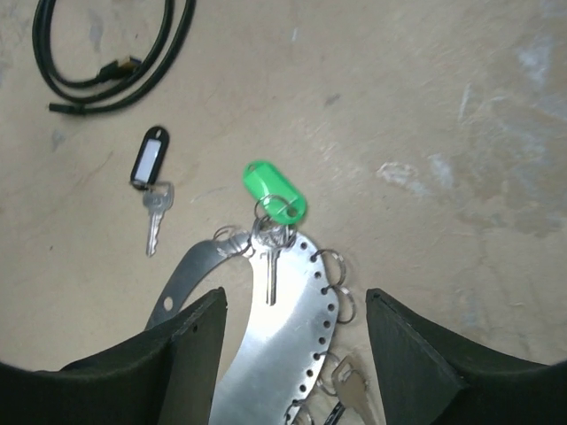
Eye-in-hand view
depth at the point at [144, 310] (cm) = 26.9
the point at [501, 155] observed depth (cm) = 19.3
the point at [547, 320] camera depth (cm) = 17.7
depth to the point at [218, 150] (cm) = 26.0
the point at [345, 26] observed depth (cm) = 23.4
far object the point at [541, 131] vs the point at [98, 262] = point at [98, 262]
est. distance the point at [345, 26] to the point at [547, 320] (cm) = 19.7
